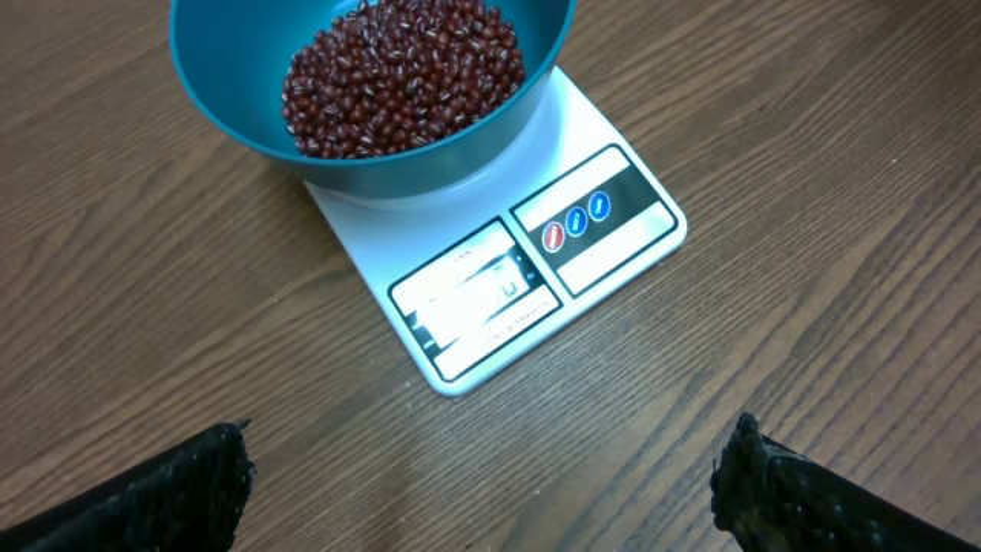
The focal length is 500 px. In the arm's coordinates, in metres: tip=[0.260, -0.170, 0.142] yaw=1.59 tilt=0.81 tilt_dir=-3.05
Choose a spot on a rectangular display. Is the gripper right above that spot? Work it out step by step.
Rectangular display: at (475, 298)
Where the gripper would land: (513, 458)
Offset right in the picture ~ -0.018 m
Offset up in the picture ~ 0.073 m
Picture right, in the arm's axes = (cos(yaw), sin(yaw)) = (cos(1.59), sin(1.59)) = (-0.019, 1.000)
Picture up, in the arm's axes = (-sin(yaw), cos(yaw)) = (-1.000, -0.019)
Move = offset right * picture right + offset up * picture up = -0.018 * (-0.019, 1.000) + 0.073 * (-1.000, -0.019) = (-0.073, -0.019) m
New position = tip + move = (0.260, -0.170) + (-0.073, -0.019) = (0.187, -0.189) m
Distance to move = sqrt((-0.073)**2 + (-0.019)**2) = 0.075 m
Lined up (within 0.02 m)? 0.075 >= 0.02, so no
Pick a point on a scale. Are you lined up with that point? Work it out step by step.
Scale: at (492, 255)
Where the gripper would land: (513, 458)
Offset right in the picture ~ -0.009 m
Offset up in the picture ~ 0.095 m
Picture right, in the arm's axes = (cos(yaw), sin(yaw)) = (cos(1.59), sin(1.59)) = (-0.019, 1.000)
Picture up, in the arm's axes = (-sin(yaw), cos(yaw)) = (-1.000, -0.019)
Move = offset right * picture right + offset up * picture up = -0.009 * (-0.019, 1.000) + 0.095 * (-1.000, -0.019) = (-0.095, -0.011) m
New position = tip + move = (0.260, -0.170) + (-0.095, -0.011) = (0.165, -0.181) m
Distance to move = sqrt((-0.095)**2 + (-0.011)**2) = 0.096 m
Lined up (within 0.02 m)? 0.096 >= 0.02, so no
